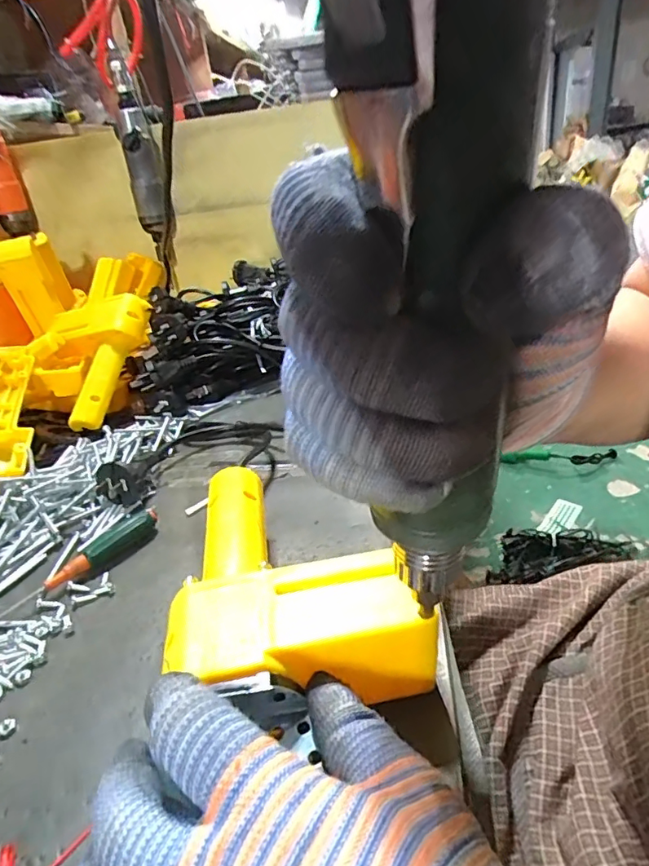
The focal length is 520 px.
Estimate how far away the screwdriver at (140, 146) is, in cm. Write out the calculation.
Edges: (111, 39), (169, 283)
Real size across the line of sight ≈ 31.3 cm
Size in pixels = √((169 - 111)² + (283 - 39)²) = 251 px
Distance = focal length · real size / size in pixels = 520 · 31.3 / 251 = 64.8 cm
